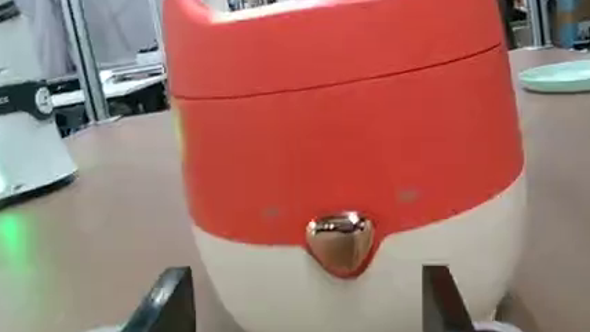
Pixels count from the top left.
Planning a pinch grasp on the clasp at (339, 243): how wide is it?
Approximately 2.6 cm.
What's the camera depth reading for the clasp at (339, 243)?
Approximately 20.2 cm.
